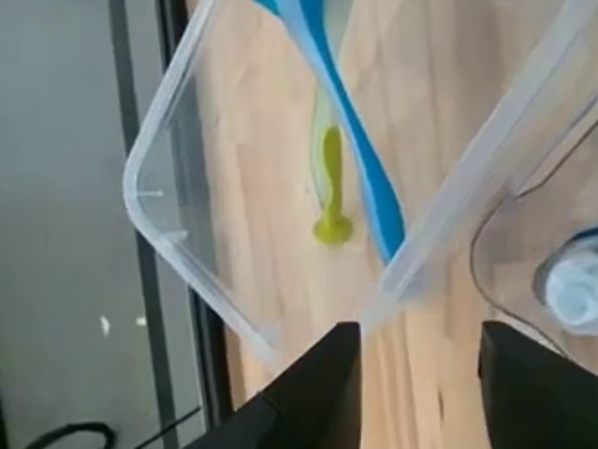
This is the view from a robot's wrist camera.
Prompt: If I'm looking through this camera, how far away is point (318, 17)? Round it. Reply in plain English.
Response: Roughly 12 in from the viewpoint.

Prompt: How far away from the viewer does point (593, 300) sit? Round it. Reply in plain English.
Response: Somewhere near 8 in.

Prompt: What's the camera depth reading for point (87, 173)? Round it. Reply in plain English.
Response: I'd estimate 78 in.

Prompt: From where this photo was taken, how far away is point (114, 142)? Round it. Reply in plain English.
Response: Approximately 75 in.

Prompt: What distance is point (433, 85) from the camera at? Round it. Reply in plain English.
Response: 16 in or so.

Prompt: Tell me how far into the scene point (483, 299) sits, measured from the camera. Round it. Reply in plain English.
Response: That's 16 in.

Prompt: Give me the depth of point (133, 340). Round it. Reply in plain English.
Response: The depth is 74 in.

